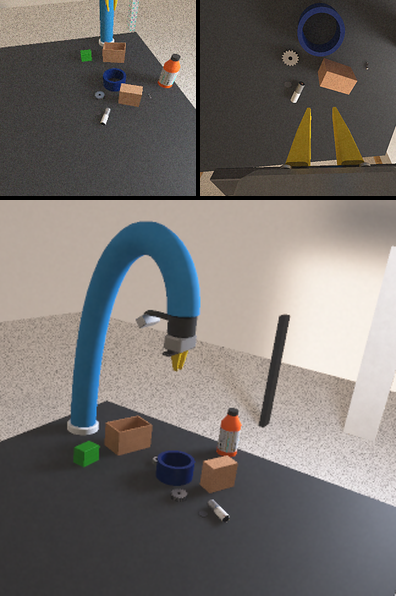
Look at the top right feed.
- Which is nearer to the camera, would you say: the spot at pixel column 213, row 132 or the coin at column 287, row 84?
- The coin at column 287, row 84
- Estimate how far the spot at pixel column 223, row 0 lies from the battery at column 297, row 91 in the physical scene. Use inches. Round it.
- Approximately 10in
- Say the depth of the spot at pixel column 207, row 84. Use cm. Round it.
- Approximately 46cm
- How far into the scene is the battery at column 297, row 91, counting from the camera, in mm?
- Approximately 438mm
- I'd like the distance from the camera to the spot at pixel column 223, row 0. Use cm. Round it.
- Approximately 33cm
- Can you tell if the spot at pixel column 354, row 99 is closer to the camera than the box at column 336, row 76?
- No
